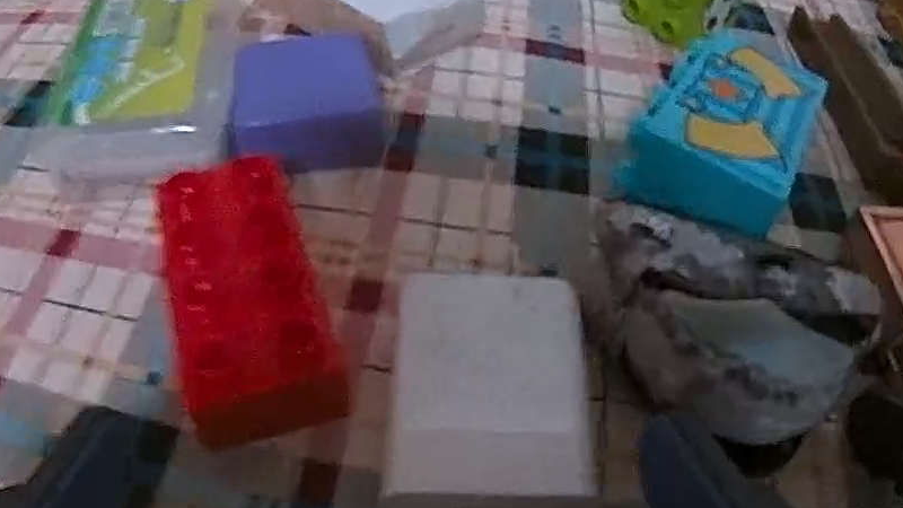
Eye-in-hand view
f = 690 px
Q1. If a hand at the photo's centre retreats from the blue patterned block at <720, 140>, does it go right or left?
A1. left

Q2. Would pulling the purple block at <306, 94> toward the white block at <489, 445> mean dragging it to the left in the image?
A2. no

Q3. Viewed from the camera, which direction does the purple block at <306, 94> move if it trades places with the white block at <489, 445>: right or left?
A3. right

